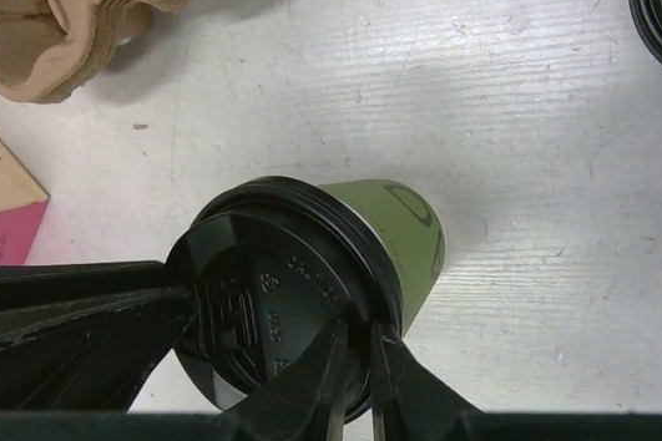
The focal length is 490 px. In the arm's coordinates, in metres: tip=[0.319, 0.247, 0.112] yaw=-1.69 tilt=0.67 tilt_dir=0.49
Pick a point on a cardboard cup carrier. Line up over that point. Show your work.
Cardboard cup carrier: pixel (59, 31)
Where the gripper would land: (423, 272)
Gap right in the picture ≈ -0.238 m
Gap up in the picture ≈ 0.104 m
Picture right, in the arm's axes = (cos(yaw), sin(yaw)) = (cos(-1.69), sin(-1.69)) = (-0.119, -0.993)
Picture up, in the arm's axes = (-sin(yaw), cos(yaw)) = (0.993, -0.119)
Move = gap right * picture right + gap up * picture up = -0.238 * (-0.119, -0.993) + 0.104 * (0.993, -0.119) = (0.132, 0.224) m
Goal = tip + move = (0.319, 0.247) + (0.132, 0.224) = (0.451, 0.471) m
Length of the move = sqrt(0.132^2 + 0.224^2) = 0.260 m
Lined up to begin with (within 0.02 m)? 0.260 >= 0.02, so no
